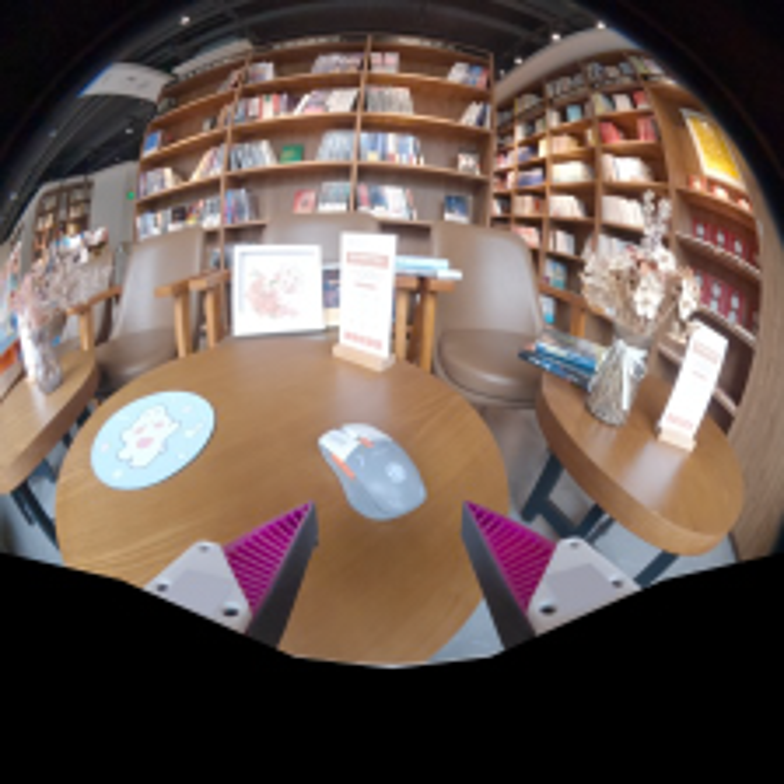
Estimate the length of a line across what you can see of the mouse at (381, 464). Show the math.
Real span ~ 6.0 cm
Endpoints: (344, 485), (403, 453)
Span in pixels = sqrt((403 - 344)**2 + (485 - 453)**2) = 67 px
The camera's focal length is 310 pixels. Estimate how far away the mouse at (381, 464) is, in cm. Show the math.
Distance = focal length * real span / span in pixels = 310 * 6.0 / 67 = 27.8 cm
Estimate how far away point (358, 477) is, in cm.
25.5
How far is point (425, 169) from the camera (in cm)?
153.9
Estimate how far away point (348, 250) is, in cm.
45.2
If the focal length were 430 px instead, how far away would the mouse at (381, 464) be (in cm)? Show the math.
Distance = focal length * real span / span in pixels = 430 * 6.0 / 67 = 38.5 cm
